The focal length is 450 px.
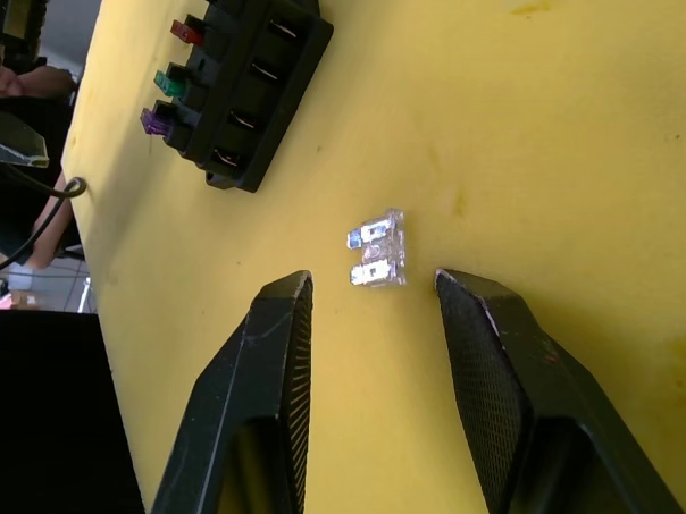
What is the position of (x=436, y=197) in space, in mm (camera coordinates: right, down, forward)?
(22, -14, 105)

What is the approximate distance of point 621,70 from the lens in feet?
0.261

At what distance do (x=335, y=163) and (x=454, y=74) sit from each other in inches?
1.72

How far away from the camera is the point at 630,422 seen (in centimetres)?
7.3

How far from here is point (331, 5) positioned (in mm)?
150

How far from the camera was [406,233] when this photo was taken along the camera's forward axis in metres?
0.111

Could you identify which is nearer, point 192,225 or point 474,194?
point 474,194

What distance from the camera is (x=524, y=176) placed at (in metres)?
0.090

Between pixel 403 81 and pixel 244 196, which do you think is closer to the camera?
pixel 403 81

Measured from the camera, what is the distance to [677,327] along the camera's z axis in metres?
0.070

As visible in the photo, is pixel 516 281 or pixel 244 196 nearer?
pixel 516 281

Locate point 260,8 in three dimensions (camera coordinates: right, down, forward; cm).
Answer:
(-2.6, -8.0, 14.0)

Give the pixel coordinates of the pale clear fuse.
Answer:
(379, 254)

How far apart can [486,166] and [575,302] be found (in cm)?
3.4

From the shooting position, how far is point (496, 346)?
6.7 cm

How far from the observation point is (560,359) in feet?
0.212

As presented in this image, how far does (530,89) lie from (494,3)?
0.081ft

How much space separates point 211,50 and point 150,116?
33mm
